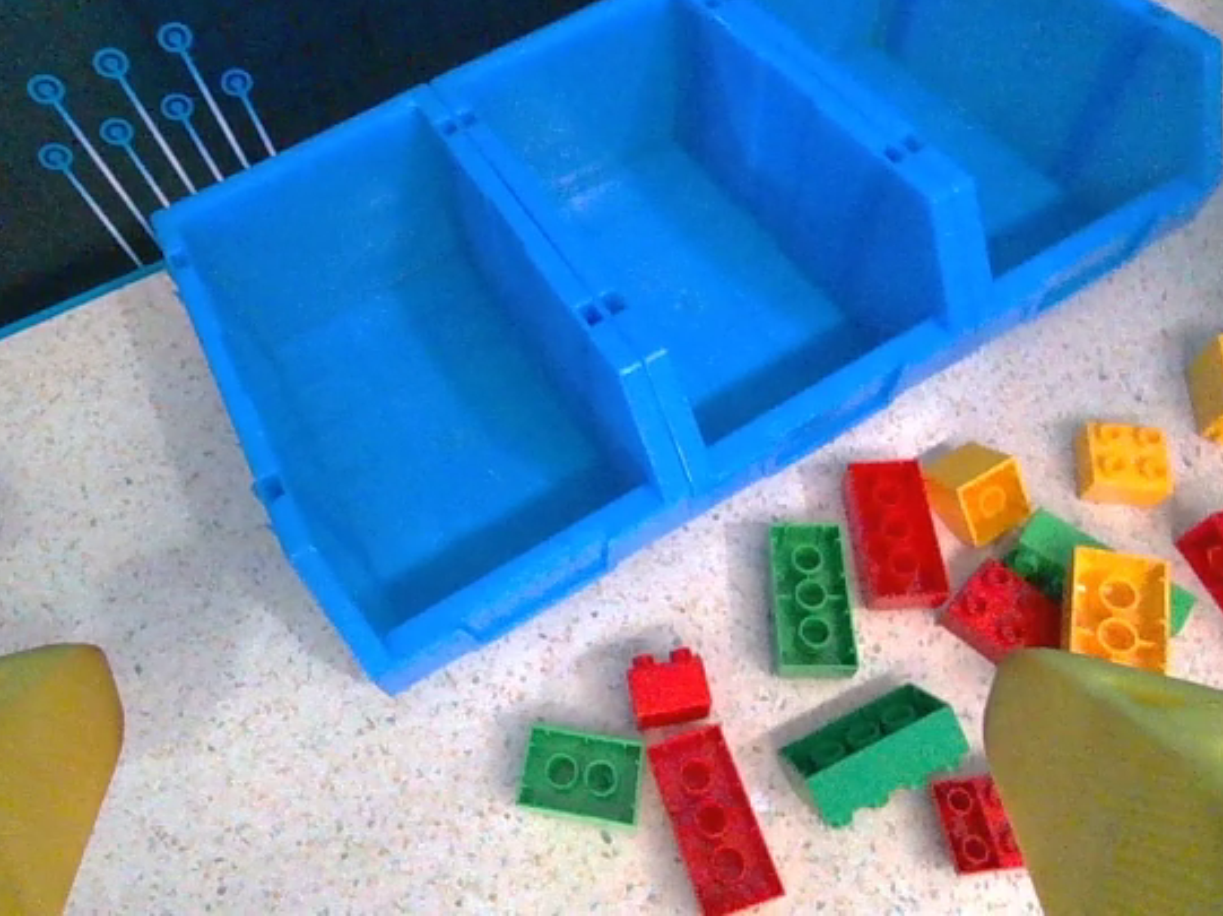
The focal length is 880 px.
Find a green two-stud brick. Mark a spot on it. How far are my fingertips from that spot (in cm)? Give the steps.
Where the fingertips would meet: at (545, 695), depth: about 9.3 cm
Green two-stud brick: at (579, 774), depth: about 35.1 cm
Forward = object depth - fingertip depth = 35.1 - 9.3 = 25.8 cm
Right of the fingertips: about 1.7 cm
Down from the fingertips: about 12.7 cm
Distance = sqrt(forward^2 + right^2 + down^2) = sqrt(25.8^2 + 1.7^2 + 12.7^2) = 28.8 cm
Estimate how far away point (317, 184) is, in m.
0.444
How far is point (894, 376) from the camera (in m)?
0.395
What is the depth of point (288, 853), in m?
0.369
